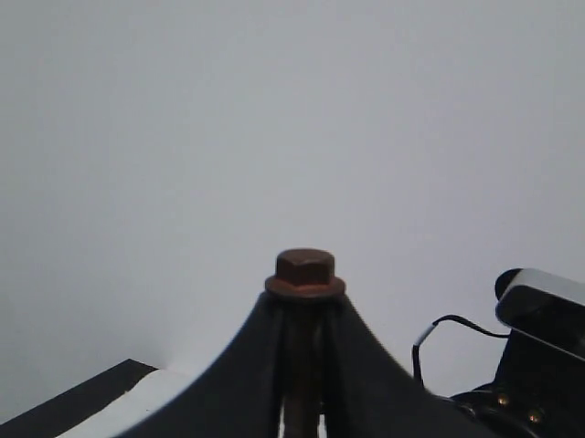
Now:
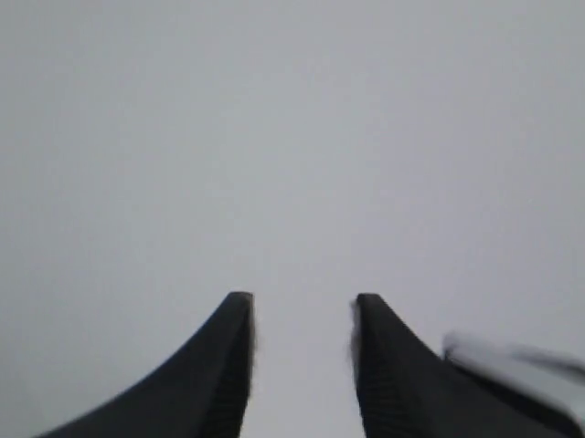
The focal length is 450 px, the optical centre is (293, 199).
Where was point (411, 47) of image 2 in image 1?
out of view
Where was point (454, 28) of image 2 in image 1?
out of view
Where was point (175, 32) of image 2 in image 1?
out of view
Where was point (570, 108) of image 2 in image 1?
out of view
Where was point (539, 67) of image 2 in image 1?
out of view
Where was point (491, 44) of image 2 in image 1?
out of view
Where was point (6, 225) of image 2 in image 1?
out of view
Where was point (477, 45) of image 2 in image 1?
out of view
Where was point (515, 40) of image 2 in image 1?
out of view
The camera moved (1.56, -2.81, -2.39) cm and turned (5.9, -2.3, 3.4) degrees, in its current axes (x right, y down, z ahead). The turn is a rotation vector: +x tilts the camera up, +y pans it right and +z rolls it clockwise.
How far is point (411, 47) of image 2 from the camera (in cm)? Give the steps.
Match in image 1: out of view, so can't triangulate
Depth ≈ 34.8 cm
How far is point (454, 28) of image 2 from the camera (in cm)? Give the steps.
Match in image 1: out of view, so can't triangulate
Depth ≈ 34.5 cm
